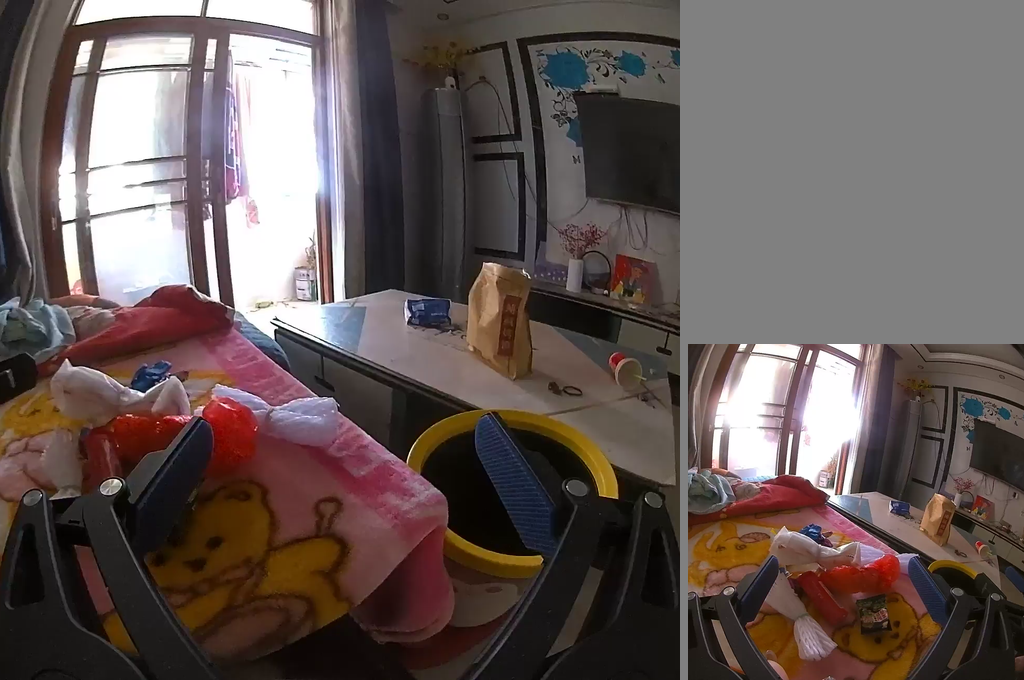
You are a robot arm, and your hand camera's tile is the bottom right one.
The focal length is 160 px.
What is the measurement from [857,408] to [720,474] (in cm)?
174.3

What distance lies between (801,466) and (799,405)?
1289 mm

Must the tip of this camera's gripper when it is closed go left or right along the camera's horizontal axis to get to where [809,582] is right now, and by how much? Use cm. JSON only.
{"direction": "left", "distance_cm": 6.0}

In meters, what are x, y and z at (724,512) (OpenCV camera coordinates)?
(-0.396, 0.000, 0.360)

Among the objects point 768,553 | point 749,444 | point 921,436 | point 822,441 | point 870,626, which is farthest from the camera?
point 822,441

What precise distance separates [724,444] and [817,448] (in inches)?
65.03

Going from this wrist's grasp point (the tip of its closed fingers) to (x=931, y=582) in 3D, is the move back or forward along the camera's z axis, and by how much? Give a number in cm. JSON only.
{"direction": "back", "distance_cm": 5.1}

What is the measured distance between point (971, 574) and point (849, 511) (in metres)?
0.788

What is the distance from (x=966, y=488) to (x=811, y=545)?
226.9cm

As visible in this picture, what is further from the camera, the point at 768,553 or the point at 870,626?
the point at 768,553

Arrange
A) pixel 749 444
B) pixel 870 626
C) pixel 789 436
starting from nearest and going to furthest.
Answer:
pixel 870 626, pixel 749 444, pixel 789 436

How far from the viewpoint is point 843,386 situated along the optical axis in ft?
6.397

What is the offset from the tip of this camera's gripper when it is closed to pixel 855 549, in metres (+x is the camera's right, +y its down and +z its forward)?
(0.009, 0.029, 0.144)

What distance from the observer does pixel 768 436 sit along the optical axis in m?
1.306

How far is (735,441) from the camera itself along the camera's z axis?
1073mm

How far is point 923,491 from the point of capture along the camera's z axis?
2.388 m

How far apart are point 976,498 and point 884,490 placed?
4.727 ft

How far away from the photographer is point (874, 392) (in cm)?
158.2

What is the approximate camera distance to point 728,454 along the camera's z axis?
107.3cm

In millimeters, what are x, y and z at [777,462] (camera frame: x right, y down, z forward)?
(-811, -523, 1459)

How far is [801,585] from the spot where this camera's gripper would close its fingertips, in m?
0.140

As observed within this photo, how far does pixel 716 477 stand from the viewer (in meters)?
0.404

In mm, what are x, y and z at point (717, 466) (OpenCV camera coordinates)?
(-1295, -446, 1022)

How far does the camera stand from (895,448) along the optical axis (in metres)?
2.185

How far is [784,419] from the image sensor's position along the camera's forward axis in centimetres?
129.7

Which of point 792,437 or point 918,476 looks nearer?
point 792,437

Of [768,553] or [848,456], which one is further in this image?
[848,456]
